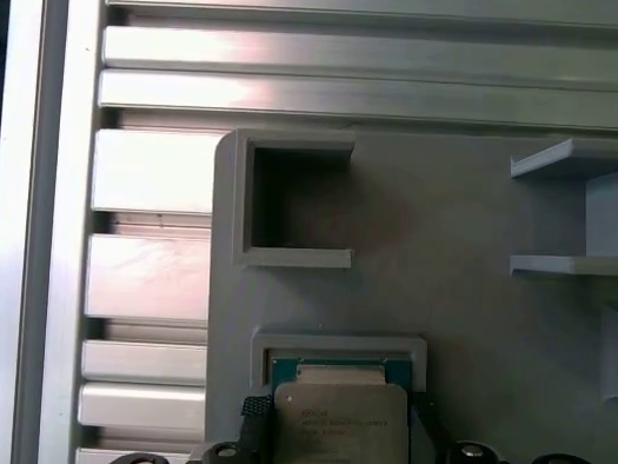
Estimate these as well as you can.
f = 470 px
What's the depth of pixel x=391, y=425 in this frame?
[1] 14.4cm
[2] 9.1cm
[1]
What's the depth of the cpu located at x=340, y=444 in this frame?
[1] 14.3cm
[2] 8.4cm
[1]
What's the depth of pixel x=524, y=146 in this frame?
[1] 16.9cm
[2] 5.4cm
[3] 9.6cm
[1]
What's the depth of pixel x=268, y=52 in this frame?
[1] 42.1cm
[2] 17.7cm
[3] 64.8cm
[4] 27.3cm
[2]
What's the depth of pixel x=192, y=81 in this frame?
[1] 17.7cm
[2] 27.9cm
[1]
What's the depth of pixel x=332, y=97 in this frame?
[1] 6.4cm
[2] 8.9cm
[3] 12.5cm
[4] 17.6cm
[4]
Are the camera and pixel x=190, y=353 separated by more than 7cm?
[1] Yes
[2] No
[1]
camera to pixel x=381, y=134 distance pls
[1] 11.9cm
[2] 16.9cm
[2]
